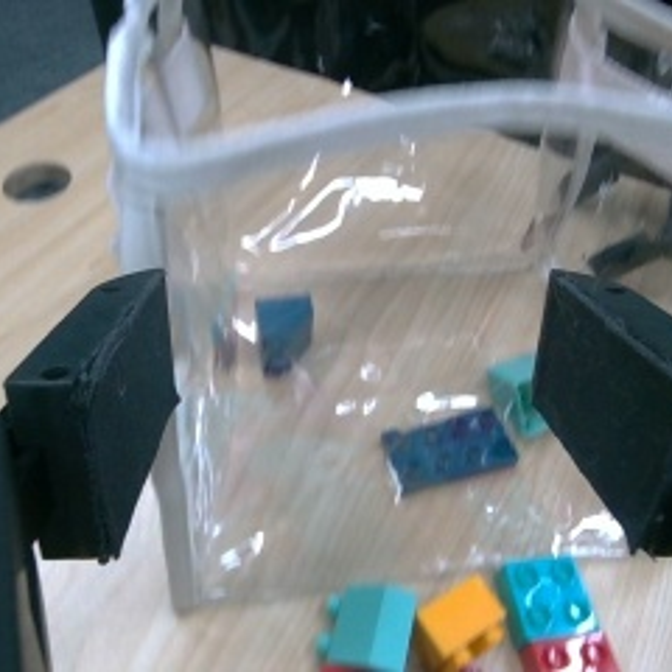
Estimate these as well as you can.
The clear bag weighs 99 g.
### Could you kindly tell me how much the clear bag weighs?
99 g

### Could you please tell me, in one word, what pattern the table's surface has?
Woodgrain

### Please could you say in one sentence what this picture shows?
The picture shows a black two-jawed gripper in front of a clear plastic bag and colourful toy bricks on a wooden table.

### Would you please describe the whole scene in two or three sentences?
A clear plastic bag with pale trim stands on a light wooden table, with blue and teal toy bricks visible through it. More toy bricks in teal, orange, cyan and red lie in front of the bag. Two black gripper jaws come in from the left and right sides.

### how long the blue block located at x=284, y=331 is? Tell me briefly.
1.7 inches end to end.

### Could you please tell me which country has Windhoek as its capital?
Namibia

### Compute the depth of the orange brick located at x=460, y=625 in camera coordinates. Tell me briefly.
About 9.3 inches.

